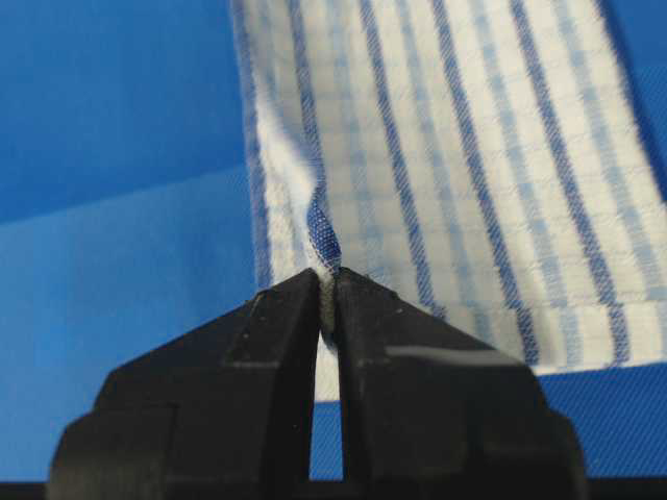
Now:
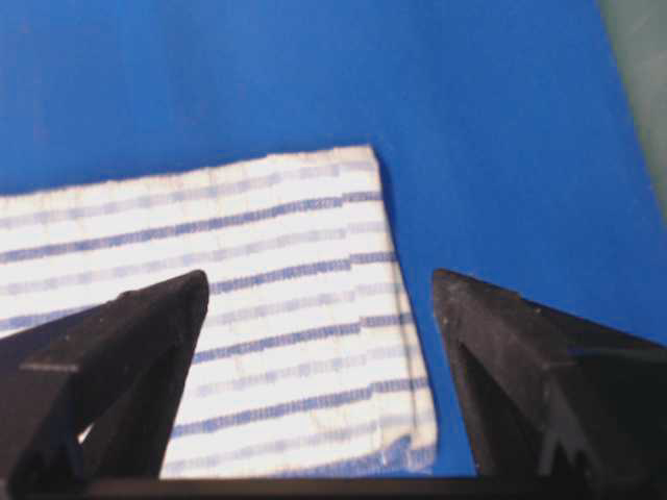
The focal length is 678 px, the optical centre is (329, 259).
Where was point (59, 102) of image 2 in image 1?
out of view
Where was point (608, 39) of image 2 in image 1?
out of view
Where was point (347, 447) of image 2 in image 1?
out of view
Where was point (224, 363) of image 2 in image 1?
out of view
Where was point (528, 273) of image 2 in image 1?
out of view
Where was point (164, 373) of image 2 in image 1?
on the gripper
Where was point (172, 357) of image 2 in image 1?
on the gripper
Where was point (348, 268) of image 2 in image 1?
out of view
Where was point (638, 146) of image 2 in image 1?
out of view
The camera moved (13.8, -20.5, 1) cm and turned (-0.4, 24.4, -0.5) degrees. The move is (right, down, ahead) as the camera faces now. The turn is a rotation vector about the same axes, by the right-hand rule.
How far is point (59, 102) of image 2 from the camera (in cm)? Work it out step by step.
Match in image 1: out of view, so can't triangulate
Depth by eye ≈ 29.2 cm
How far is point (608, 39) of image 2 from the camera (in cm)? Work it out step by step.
Match in image 1: out of view, so can't triangulate
Depth by eye ≈ 34.4 cm
